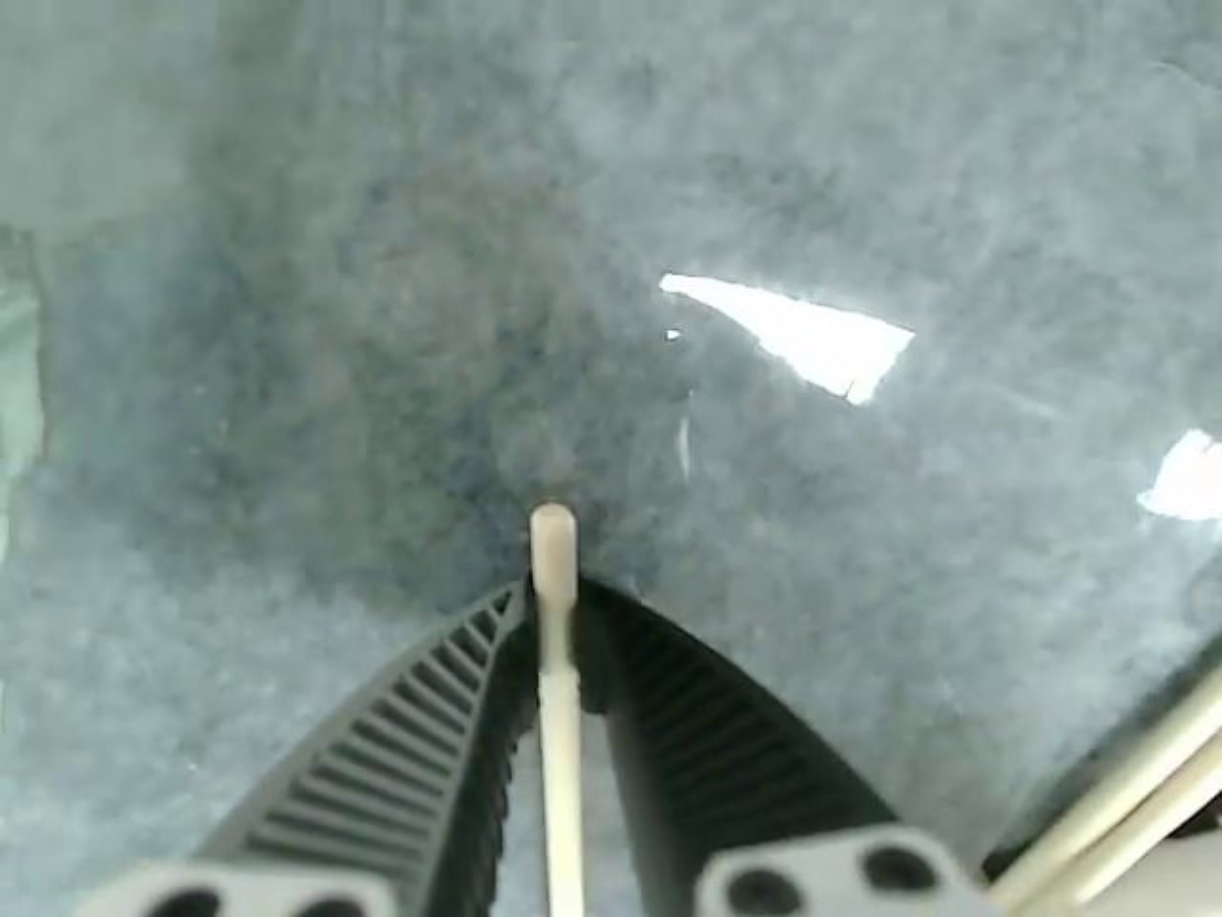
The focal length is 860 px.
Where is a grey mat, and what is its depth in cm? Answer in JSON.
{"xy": [384, 289], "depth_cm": 9.6}
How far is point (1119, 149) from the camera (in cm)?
9.6
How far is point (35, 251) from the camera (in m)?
0.091
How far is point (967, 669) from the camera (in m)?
0.134
